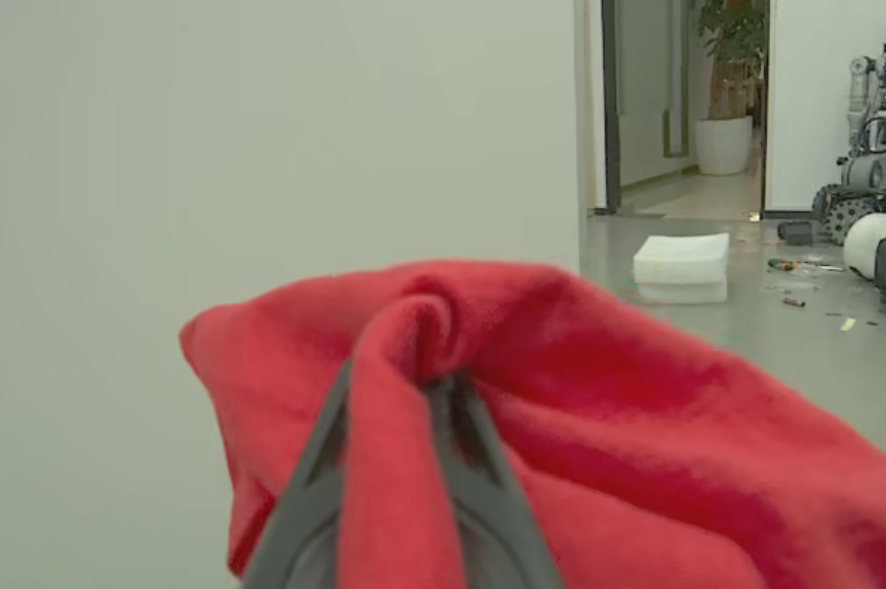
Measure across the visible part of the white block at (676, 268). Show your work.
Actual size ~ 30.9 cm
Edge pixels: (633, 268), (725, 268)
Size in the image = 725 - 633 = 92 px
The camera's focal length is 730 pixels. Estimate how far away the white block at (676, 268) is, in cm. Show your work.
Depth = focal length * actual size / size in the image = 730 * 30.9 / 92 = 245.2 cm
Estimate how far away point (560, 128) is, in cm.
98.9
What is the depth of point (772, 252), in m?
3.398
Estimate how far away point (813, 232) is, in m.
3.395
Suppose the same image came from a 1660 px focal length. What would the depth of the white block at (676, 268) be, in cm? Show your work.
Depth = focal length * actual size / size in the image = 1660 * 30.9 / 92 = 557.5 cm
